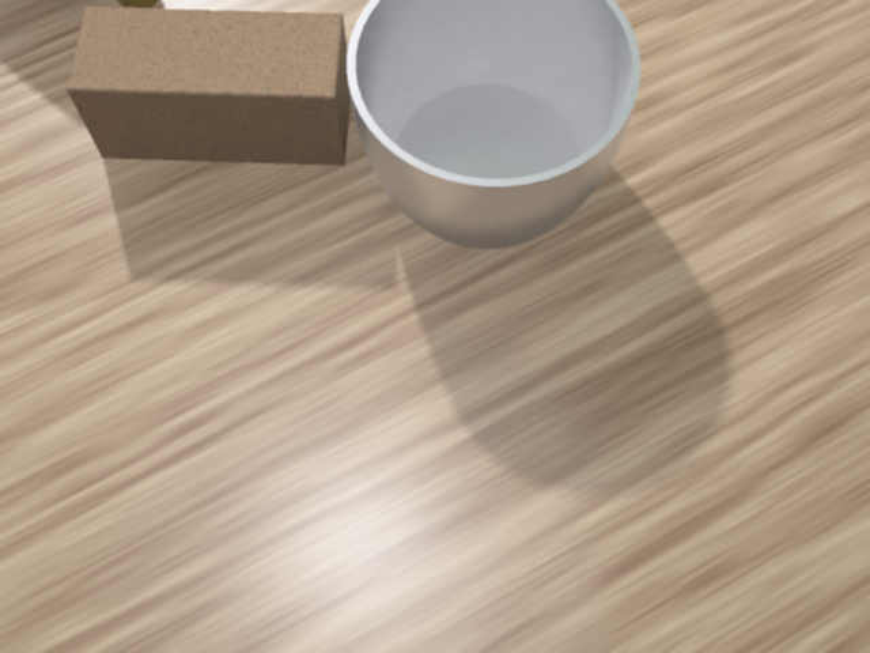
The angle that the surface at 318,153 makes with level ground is 90°.
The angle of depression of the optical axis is 66°.
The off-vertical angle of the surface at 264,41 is 90°.
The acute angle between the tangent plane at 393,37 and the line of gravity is 5°.
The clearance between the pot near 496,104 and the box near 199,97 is 8 mm.
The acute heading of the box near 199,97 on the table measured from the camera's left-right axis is 2°.
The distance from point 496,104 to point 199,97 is 137 mm.
